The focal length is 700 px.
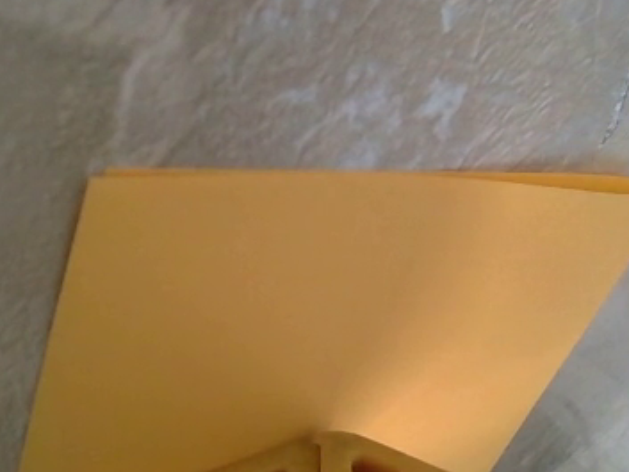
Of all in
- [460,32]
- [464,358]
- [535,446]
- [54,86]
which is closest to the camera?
[54,86]

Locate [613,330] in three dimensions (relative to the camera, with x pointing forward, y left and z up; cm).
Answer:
(15.1, -6.5, -2.0)

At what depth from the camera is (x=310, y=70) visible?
0.182 ft

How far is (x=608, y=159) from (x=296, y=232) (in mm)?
58

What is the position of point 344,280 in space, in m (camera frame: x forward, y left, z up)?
(0.073, -0.003, -0.005)

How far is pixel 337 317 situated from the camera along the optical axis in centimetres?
7.7

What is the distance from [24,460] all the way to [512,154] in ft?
0.200

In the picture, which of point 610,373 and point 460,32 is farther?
point 610,373

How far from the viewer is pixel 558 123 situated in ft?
0.280

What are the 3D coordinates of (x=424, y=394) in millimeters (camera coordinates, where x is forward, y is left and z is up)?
(103, -16, -23)

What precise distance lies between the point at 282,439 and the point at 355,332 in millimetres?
17

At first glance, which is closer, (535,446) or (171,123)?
(171,123)

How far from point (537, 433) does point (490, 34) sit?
0.387 feet

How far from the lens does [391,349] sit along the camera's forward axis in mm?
88

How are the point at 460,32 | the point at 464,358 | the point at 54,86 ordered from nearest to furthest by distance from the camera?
the point at 54,86 < the point at 460,32 < the point at 464,358

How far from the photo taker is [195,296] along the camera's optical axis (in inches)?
2.40

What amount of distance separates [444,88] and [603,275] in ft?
0.214

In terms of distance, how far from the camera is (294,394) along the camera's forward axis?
8.0cm

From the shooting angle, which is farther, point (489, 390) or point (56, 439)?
point (489, 390)

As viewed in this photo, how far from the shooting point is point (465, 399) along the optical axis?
11.3 centimetres

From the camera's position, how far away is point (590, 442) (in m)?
0.202

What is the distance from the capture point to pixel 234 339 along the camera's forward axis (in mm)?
68

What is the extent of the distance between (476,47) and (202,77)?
0.099 feet
